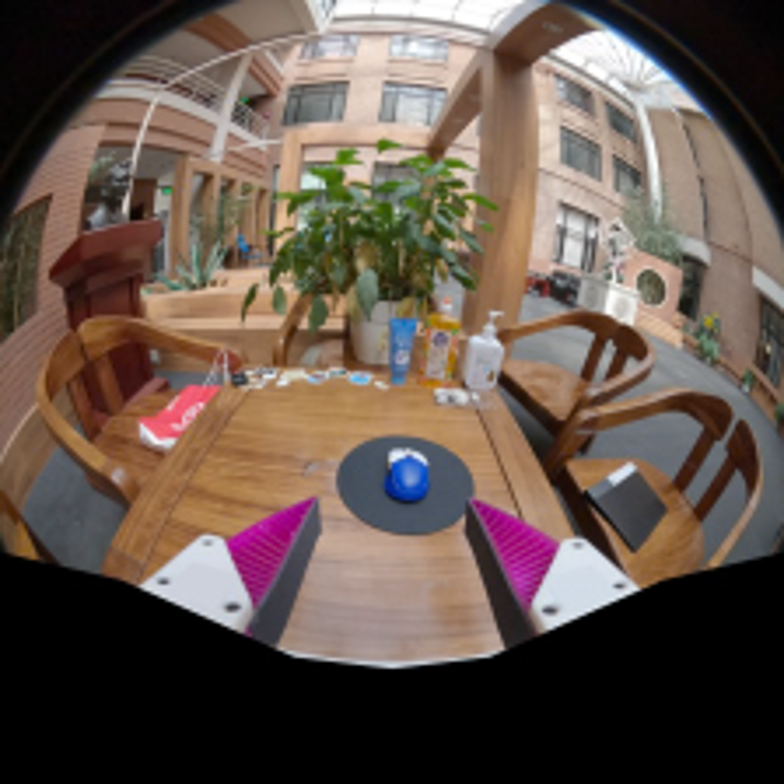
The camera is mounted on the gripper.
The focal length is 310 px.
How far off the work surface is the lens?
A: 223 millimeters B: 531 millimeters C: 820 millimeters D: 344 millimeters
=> D
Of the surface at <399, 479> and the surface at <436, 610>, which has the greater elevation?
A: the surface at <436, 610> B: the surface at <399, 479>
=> B
